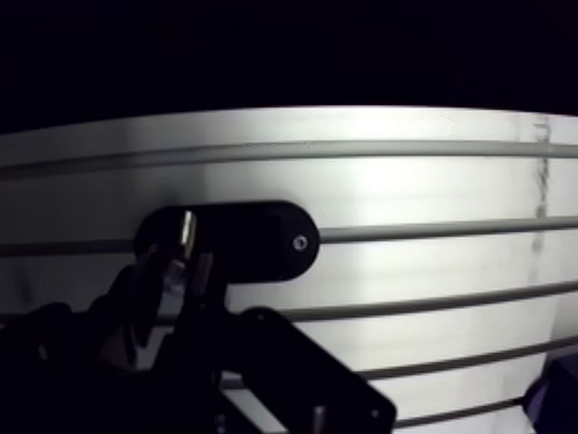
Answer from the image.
point column 534, row 328/point column 10, row 163 farther from lens: point column 534, row 328
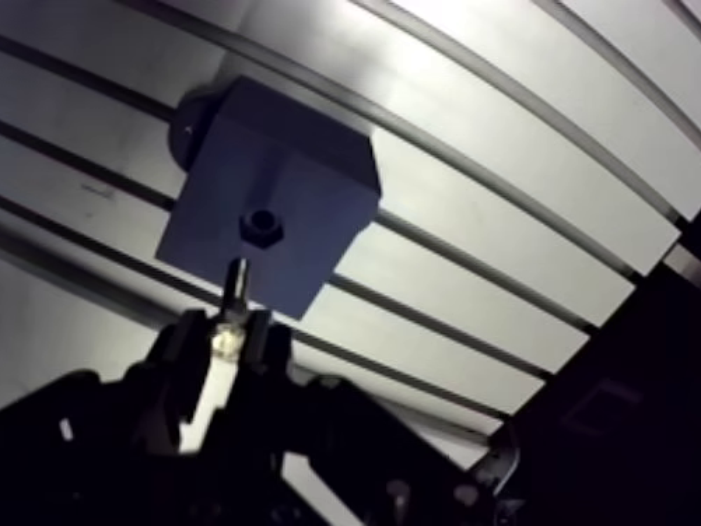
point column 326, row 272/point column 182, row 286 farther from lens: point column 182, row 286
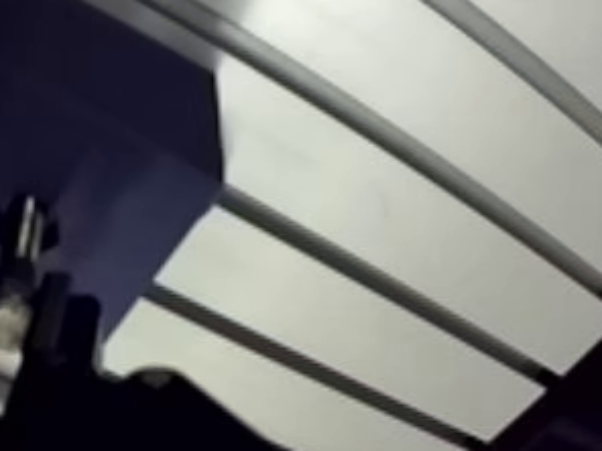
point column 324, row 236/point column 395, row 29 farther from lens: point column 324, row 236
